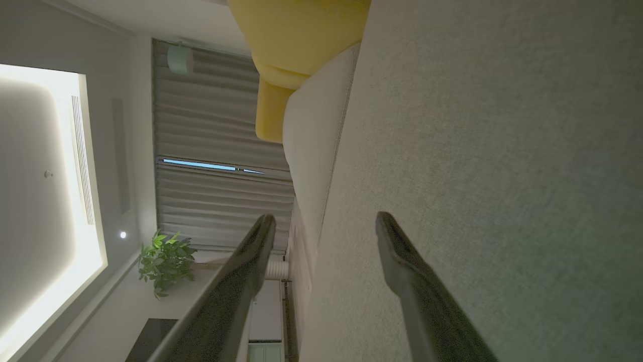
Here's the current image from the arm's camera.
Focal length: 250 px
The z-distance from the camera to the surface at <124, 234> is 336 cm.
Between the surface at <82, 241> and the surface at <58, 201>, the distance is 55 cm.
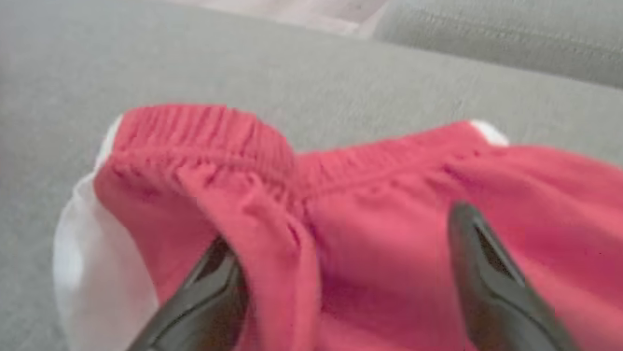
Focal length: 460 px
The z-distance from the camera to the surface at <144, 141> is 11 cm.
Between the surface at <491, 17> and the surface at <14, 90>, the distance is 37 cm.
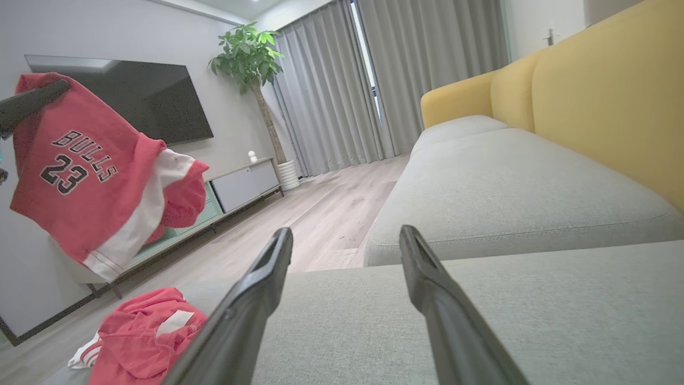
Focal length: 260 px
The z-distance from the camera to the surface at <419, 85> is 316 cm.
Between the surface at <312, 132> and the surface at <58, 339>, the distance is 331 cm.
